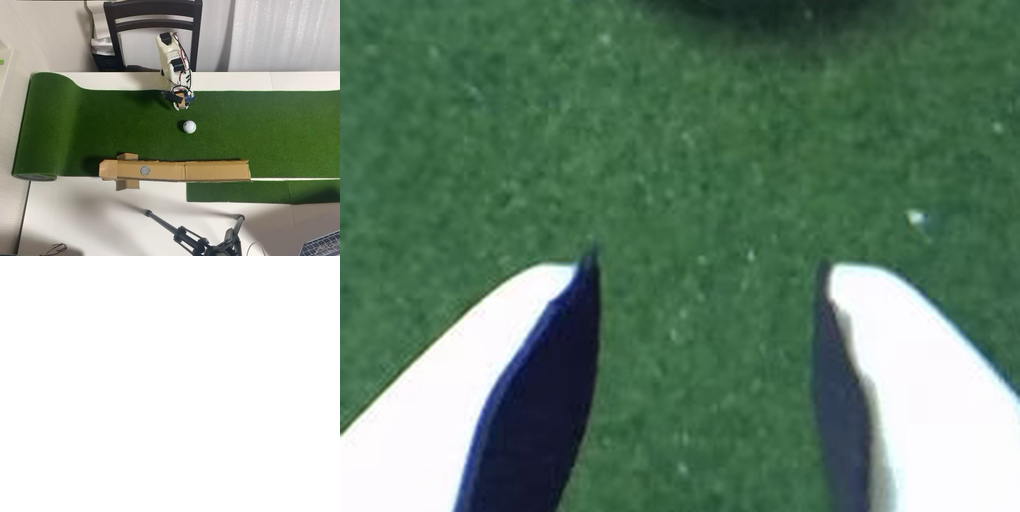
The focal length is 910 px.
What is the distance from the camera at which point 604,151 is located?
0.475 feet

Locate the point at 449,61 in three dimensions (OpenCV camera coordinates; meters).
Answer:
(-0.036, -0.031, 0.140)

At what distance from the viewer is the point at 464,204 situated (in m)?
0.146

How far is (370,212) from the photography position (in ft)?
0.476

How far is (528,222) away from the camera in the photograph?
147 mm

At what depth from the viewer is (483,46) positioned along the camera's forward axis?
5.51 inches

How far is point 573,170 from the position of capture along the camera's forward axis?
14.5 centimetres

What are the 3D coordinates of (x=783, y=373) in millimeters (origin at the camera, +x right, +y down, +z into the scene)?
(17, 19, 153)

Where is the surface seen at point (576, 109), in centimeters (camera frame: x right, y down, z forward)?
(-1.6, -2.3, 14.3)

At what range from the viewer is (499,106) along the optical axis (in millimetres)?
142

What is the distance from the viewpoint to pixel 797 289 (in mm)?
151

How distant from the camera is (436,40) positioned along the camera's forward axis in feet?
0.457
